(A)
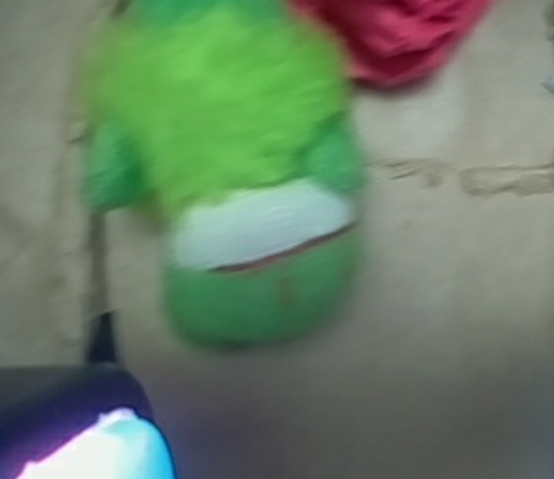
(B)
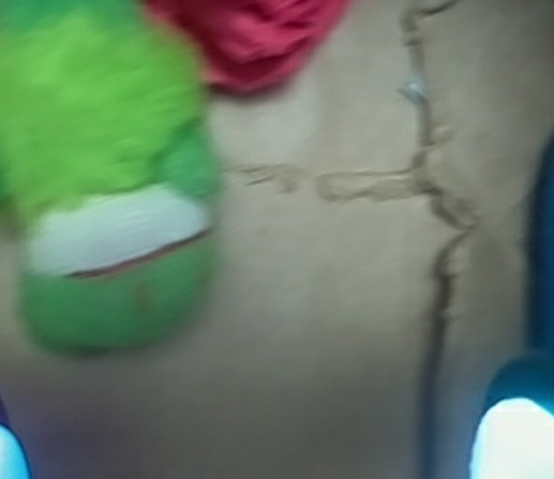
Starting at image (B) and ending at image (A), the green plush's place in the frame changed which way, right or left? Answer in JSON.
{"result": "right"}
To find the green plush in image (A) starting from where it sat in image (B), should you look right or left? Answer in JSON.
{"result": "right"}
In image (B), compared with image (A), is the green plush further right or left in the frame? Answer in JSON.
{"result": "left"}
